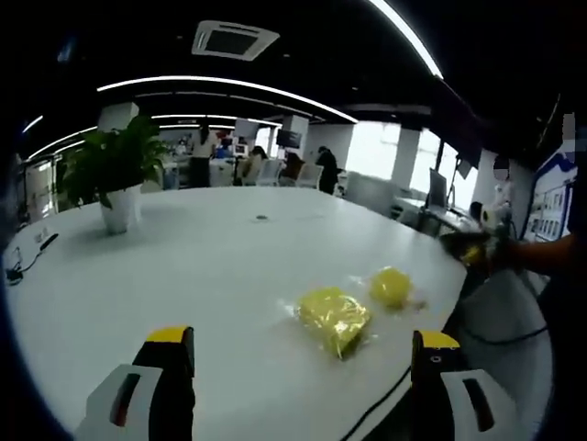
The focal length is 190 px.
So which is further, point x=297, y=143 or point x=195, y=340? Point x=297, y=143 lies farther out.
How far into the scene is point x=267, y=404, counting from the camera? Measure in centimetres. 14.1 centimetres or so.
Of point x=230, y=291 and point x=184, y=228, which has the smaller depth? Point x=230, y=291 is closer.
What's the camera's distance to point x=373, y=364? Measure in centimetres. I'd say 20.3 centimetres.
